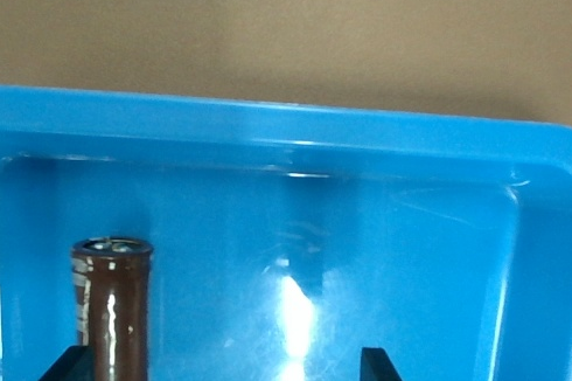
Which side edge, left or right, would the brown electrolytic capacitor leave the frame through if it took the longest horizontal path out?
right
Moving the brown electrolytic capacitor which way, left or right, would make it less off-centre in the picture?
right
